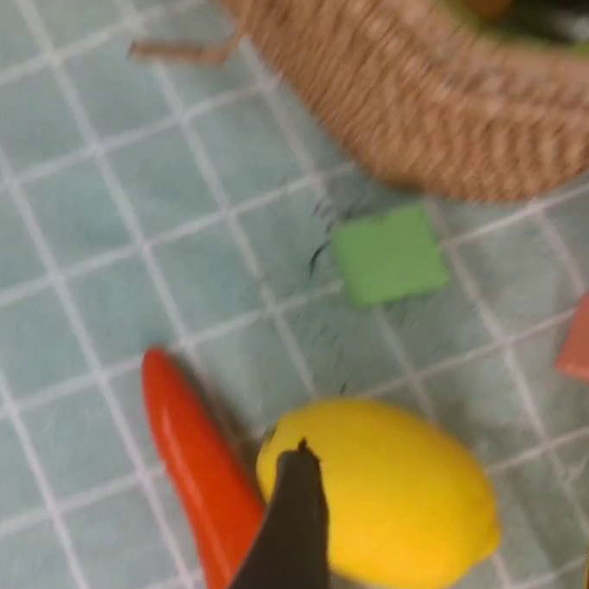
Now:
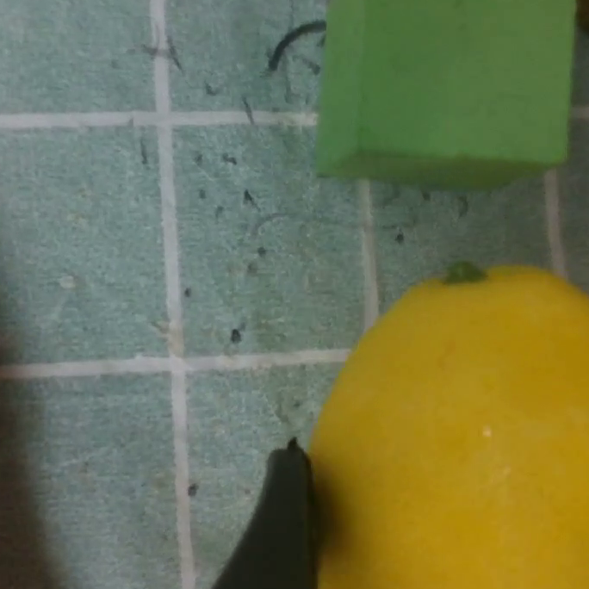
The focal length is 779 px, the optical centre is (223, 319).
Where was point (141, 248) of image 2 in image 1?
[285, 368]
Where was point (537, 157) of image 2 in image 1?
[435, 283]
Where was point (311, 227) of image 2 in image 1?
[357, 333]
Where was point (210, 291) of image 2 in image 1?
[324, 374]
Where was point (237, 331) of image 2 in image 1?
[343, 387]
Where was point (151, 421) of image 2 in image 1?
hidden
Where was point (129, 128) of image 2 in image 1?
[261, 318]
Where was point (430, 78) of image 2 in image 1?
[380, 268]
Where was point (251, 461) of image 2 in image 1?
hidden
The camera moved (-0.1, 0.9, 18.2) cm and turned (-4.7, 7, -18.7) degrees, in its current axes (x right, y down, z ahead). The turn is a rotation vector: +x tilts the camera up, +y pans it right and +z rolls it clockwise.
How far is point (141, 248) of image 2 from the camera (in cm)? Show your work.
In image 1: (285, 368)
Lens distortion: small
Without the rotation = (285, 368) rotated by (4.7, -7, 18.7) degrees = (183, 307)
Disparity in y = 307 − 248 = 59 px
Pixels from centre = 307 − 319 = -12 px
Depth = (focal length × move down − pixels from centre × move ahead) / disparity = (779 × 0.9 − (-12) × 18.2) / 59 = (701.1 − (-218.4)) / 59 = 919.5 / 59 = 15.6 cm
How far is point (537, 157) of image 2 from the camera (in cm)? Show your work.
In image 1: (435, 283)
Lens distortion: small
Without the rotation = (435, 283) rotated by (4.7, -7, 18.7) degrees = (348, 275)
Disparity in x = 348 − 537 = -189 px
Pixels from centre = 348 − 223 = 125 px
Depth = (focal length × move right − pixels from centre × move ahead) / disparity = (779 × (-0.1) − 125 × 18.2) / (-189) = (-77.9 − 2275) / (-189) = -2352.9 / (-189) = 12.4 cm
